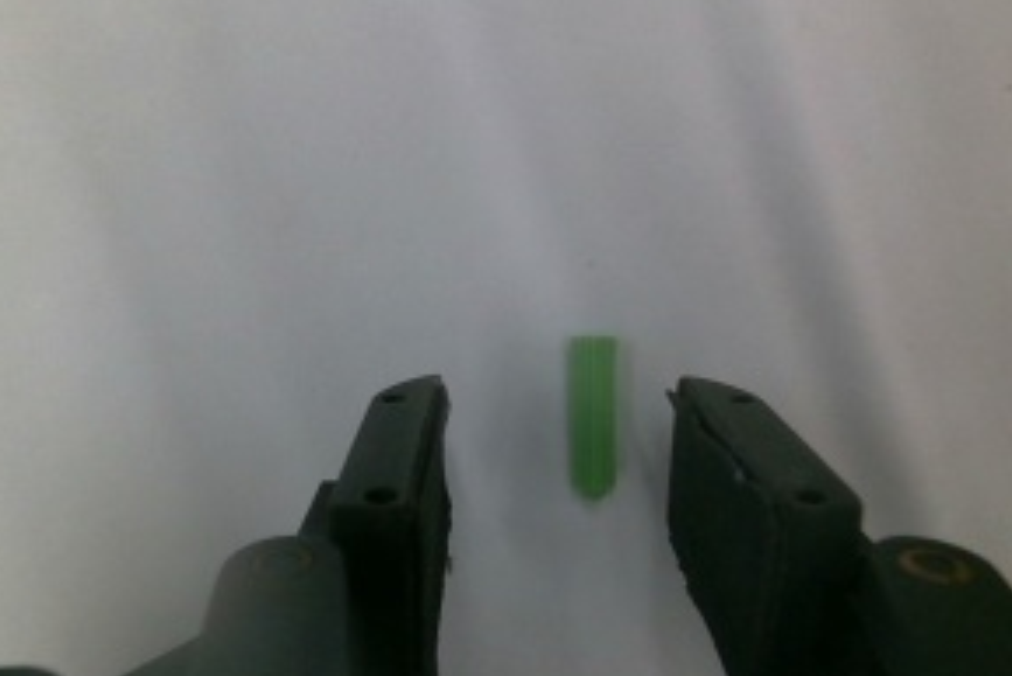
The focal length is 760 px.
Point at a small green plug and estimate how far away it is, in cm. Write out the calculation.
Position in the image: (593, 422)
Endpoints: (593, 338), (593, 499)
Span in pixels = 499 - 338 = 161 px
Actual span ~ 2.6 cm
Distance = focal length * actual span / span in pixels = 760 * 2.6 / 161 = 12.3 cm
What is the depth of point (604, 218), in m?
0.121
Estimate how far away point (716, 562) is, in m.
0.082
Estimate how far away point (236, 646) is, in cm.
6.0
